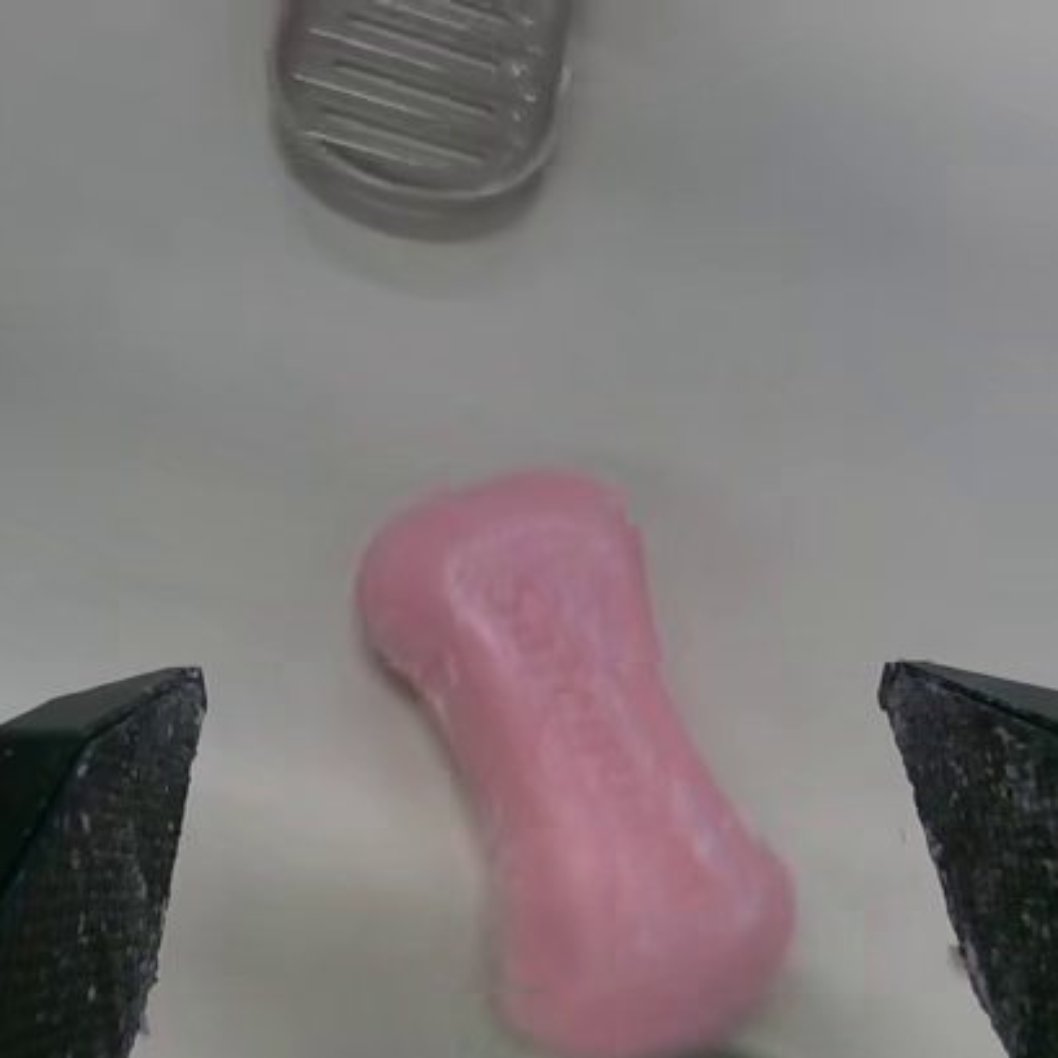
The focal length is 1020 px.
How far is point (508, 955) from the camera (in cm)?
14.3
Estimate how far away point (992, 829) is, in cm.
8.3
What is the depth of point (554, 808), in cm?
14.3
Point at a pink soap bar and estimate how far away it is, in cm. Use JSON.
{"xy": [642, 911], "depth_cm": 14.1}
